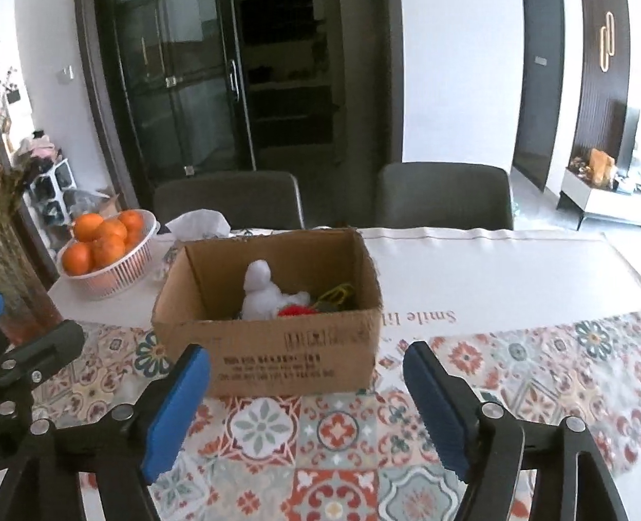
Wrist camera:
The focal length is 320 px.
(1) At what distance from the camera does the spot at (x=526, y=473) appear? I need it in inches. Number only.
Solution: 10.0
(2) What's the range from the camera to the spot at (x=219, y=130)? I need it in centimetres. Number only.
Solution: 145.8
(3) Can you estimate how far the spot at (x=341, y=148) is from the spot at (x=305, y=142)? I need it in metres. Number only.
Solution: 0.272
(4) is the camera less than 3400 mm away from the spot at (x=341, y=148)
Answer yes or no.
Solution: Yes.
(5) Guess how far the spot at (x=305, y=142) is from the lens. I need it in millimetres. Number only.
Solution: 1783
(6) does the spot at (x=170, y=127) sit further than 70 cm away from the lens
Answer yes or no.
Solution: Yes.
